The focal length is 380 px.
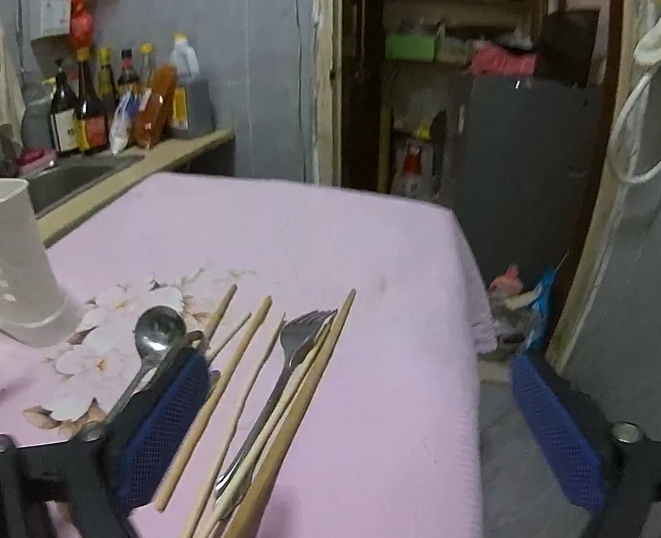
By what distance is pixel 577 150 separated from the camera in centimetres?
99.8

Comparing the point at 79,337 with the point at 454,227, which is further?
the point at 454,227

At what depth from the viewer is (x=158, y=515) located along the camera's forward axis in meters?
0.156

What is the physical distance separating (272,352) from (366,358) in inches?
2.61

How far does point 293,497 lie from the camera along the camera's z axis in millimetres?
172

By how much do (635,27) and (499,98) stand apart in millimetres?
510

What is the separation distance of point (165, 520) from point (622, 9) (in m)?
1.092

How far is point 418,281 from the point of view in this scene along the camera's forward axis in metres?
0.334

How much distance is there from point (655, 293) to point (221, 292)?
892 mm

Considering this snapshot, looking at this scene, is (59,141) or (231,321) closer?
(231,321)

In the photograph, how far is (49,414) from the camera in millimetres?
197

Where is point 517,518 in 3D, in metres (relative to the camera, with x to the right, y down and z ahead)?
(0.432, 0.612, 0.696)

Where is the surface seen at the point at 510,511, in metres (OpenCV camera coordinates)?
(0.420, 0.602, 0.719)

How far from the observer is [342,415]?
21.7 cm

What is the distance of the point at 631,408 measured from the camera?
660mm

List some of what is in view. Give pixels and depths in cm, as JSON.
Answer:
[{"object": "open doorway", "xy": [461, 15], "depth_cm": 157.5}, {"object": "sink counter", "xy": [125, 183], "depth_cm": 57.9}]

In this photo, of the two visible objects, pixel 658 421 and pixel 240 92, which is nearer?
pixel 658 421

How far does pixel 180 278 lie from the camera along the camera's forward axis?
341 millimetres
